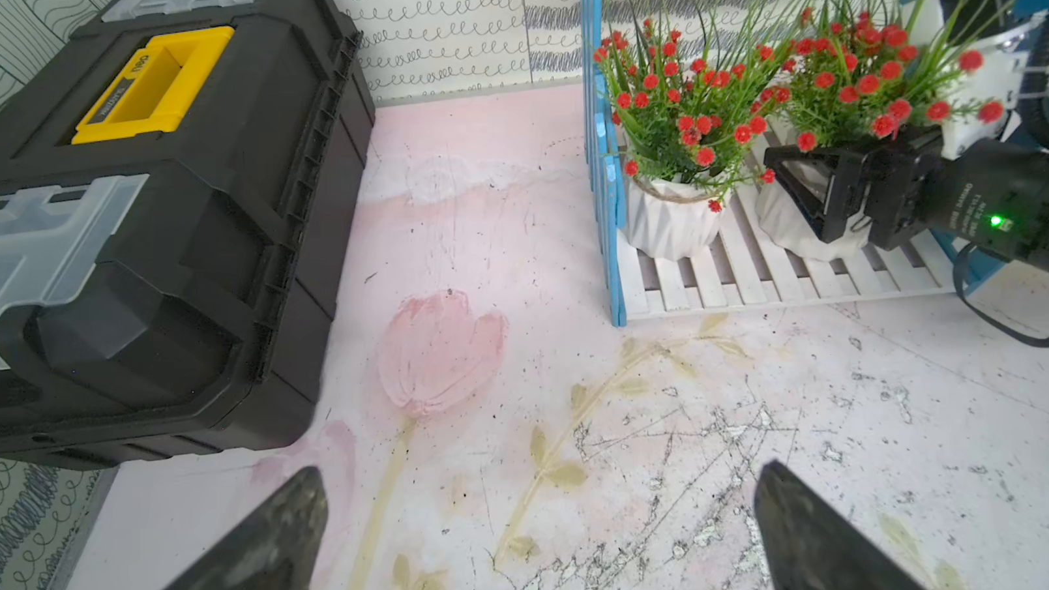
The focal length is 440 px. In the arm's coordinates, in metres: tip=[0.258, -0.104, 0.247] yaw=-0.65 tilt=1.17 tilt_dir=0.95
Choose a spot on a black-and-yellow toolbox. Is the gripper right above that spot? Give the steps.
Black-and-yellow toolbox: at (139, 215)
Going straight down, the gripper lands at: (569, 587)
Gap right in the picture ≈ -0.219 m
Gap up in the picture ≈ 0.140 m
Picture right, in the arm's axes = (cos(yaw), sin(yaw)) = (cos(-0.65), sin(-0.65)) = (0.796, -0.605)
Picture up, in the arm's axes = (-sin(yaw), cos(yaw)) = (0.605, 0.796)
Move = gap right × picture right + gap up × picture up = -0.219 × (0.796, -0.605) + 0.140 × (0.605, 0.796) = (-0.090, 0.244) m
Target = tip + move = (0.258, -0.104) + (-0.090, 0.244) = (0.168, 0.140) m
Distance to move = √((-0.090)² + 0.244²) = 0.260 m
Lined up (within 0.02 m)? 0.260 ≥ 0.02, so no
